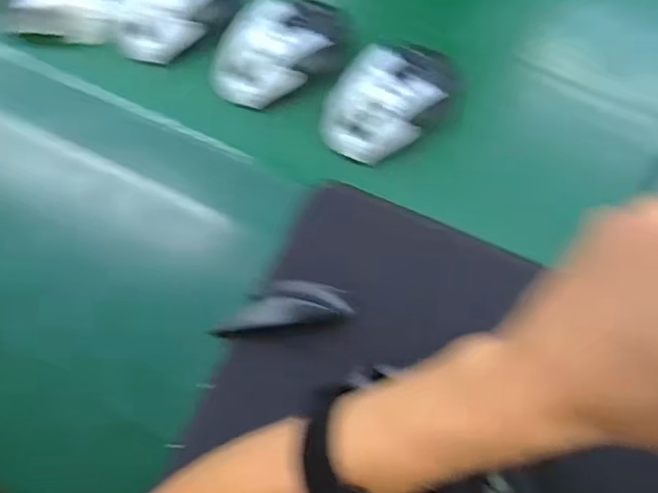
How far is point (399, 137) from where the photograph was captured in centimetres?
44.4

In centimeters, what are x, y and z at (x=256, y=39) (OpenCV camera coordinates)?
(-6.0, -16.0, 46.0)

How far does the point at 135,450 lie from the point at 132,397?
4.2 cm

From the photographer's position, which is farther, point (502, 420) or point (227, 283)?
point (227, 283)

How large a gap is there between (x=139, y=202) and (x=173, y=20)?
15.1cm

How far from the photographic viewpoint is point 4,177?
0.45 metres

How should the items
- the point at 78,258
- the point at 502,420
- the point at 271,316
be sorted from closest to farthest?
the point at 502,420
the point at 271,316
the point at 78,258

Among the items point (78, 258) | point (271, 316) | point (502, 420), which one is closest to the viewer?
point (502, 420)

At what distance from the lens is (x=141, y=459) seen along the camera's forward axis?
16.29 inches

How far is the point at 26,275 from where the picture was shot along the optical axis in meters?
0.41

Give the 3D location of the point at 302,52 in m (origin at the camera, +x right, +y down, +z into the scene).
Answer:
(-0.023, -0.148, 0.455)

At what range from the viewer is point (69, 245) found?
1.409ft

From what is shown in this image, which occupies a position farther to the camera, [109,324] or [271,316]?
[109,324]

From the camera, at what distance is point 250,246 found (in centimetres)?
46.6

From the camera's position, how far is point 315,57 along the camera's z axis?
481 mm

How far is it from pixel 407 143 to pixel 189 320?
0.22 metres

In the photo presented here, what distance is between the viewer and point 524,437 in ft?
0.68

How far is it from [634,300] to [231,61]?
0.36 m

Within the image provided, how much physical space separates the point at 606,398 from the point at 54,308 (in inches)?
14.98

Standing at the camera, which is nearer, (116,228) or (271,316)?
(271,316)

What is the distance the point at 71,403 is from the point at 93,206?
0.16 metres

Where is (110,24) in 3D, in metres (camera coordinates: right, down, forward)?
(-0.184, -0.182, 0.476)

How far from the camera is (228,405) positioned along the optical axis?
449 millimetres
